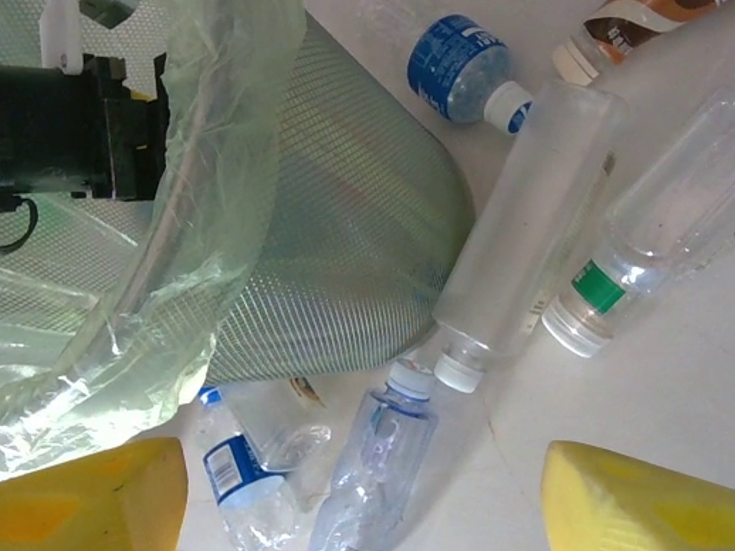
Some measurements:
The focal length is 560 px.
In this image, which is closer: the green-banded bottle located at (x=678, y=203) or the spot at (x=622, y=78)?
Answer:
the green-banded bottle located at (x=678, y=203)
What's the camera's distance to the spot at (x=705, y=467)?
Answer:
32.2 cm
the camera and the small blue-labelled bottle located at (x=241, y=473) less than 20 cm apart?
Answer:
no
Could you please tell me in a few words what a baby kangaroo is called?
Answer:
A joey
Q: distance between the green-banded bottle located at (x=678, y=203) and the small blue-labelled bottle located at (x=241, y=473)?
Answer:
36.3 cm
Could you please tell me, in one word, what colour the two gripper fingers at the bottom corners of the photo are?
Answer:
Yellow
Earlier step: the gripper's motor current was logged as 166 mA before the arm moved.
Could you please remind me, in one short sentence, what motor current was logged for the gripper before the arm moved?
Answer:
The gripper's motor current was logged as 166 mA.
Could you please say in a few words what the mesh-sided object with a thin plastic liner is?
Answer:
A mesh waste bin
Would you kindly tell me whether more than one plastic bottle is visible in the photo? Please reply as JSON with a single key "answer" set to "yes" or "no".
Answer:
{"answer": "yes"}
